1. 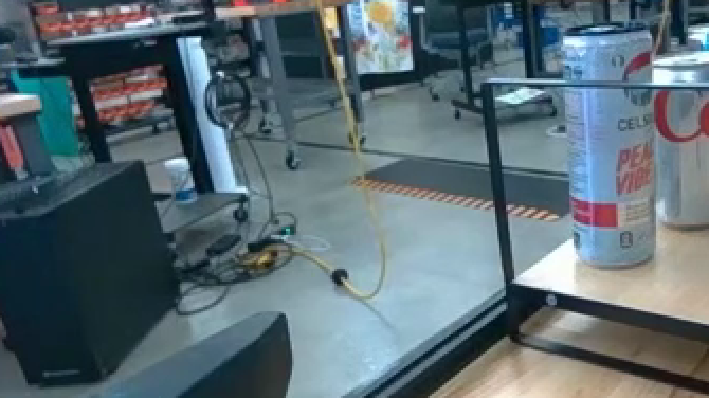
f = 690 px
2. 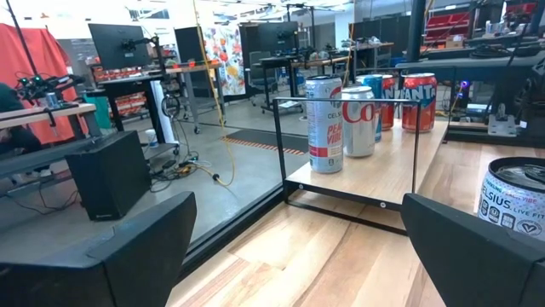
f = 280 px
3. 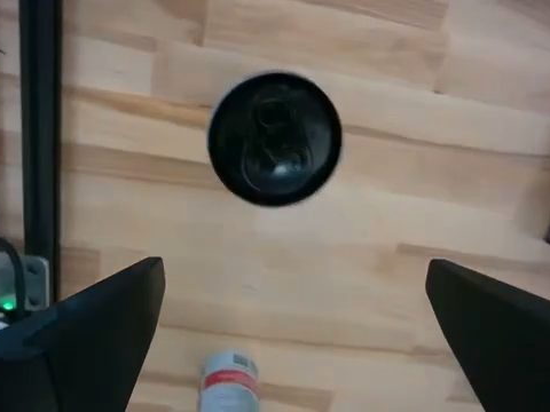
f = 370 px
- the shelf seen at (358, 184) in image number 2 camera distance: 41.4 cm
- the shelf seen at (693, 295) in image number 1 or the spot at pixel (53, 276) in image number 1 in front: The shelf seen at (693, 295) in image number 1
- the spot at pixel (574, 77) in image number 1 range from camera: 43.2 cm
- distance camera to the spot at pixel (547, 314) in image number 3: 7.3 cm
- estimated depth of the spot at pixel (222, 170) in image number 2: 269.1 cm
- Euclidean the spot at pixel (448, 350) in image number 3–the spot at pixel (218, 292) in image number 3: 24.7 cm
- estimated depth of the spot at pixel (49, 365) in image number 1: 212.1 cm
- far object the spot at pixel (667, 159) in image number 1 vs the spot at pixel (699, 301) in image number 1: The spot at pixel (667, 159) in image number 1
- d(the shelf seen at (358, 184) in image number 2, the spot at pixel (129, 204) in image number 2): 212.9 cm
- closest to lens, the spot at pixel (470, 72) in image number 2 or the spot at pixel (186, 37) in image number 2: The spot at pixel (470, 72) in image number 2
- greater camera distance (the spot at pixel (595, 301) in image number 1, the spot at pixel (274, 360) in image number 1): The spot at pixel (595, 301) in image number 1
